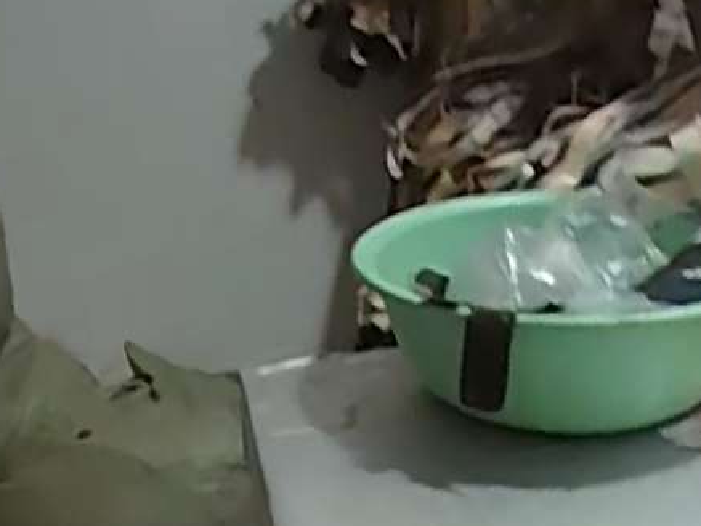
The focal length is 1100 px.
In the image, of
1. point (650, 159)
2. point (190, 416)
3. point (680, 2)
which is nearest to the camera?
point (650, 159)

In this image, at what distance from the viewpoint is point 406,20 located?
5.092 feet

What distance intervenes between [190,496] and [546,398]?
34.02 inches

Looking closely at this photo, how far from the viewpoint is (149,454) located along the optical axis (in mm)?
1468

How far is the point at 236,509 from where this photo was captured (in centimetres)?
151.1

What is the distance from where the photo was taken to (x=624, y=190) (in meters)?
0.907

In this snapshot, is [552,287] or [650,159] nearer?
[552,287]

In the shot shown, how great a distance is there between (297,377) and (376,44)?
789 mm

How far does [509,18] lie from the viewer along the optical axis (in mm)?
1343

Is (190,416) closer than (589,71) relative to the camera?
No

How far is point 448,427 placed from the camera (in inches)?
31.64

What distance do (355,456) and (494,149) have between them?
1.842 ft

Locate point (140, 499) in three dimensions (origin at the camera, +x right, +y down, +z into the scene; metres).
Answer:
(-0.285, 0.321, 1.479)

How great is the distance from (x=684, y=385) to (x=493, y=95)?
0.576 meters

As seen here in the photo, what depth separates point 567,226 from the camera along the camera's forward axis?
35.07 inches

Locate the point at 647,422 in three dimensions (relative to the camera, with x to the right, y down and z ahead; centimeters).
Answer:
(21.1, 11.4, 78.1)

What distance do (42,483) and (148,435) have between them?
0.520 ft

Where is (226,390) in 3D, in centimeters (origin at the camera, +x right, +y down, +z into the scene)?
(-16.3, 16.8, 144.4)

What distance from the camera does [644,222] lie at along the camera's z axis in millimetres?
872

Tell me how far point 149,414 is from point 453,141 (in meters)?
0.545

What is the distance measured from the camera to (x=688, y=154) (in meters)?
0.879

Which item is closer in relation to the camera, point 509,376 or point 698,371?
point 509,376

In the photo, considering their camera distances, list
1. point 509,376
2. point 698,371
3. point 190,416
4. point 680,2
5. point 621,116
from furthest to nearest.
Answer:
point 190,416 → point 680,2 → point 621,116 → point 698,371 → point 509,376
